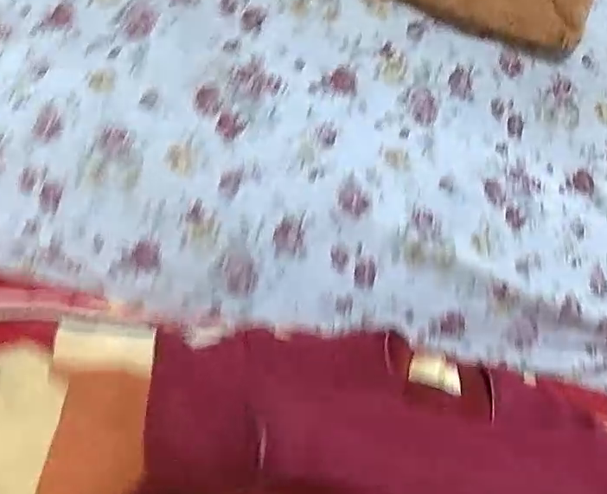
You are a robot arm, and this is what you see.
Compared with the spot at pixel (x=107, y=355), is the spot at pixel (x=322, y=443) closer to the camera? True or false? true
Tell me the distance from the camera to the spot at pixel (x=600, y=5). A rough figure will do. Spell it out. four hundred fifty-four millimetres
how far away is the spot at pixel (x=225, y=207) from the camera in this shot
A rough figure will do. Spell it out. four hundred seventeen millimetres
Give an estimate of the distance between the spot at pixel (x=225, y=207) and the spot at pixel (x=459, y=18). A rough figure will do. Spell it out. two hundred seventy millimetres
